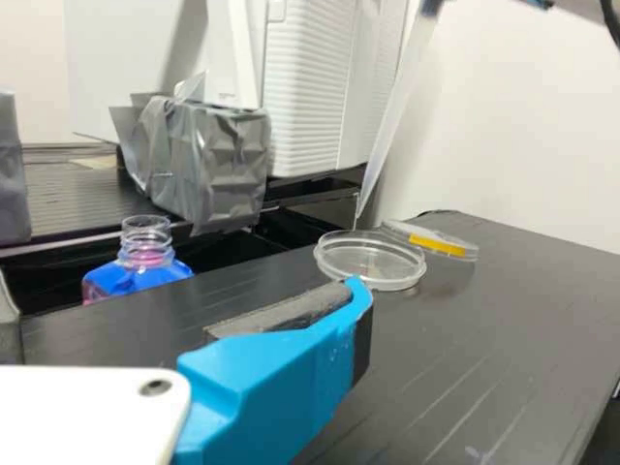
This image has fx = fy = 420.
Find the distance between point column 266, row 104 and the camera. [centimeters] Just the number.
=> 47.5
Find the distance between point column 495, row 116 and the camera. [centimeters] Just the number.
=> 63.6
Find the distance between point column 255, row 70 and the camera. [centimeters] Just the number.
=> 46.1
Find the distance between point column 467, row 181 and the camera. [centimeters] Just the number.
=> 67.7
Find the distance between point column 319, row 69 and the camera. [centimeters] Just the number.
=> 49.2
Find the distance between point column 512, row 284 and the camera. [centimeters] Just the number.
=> 37.2
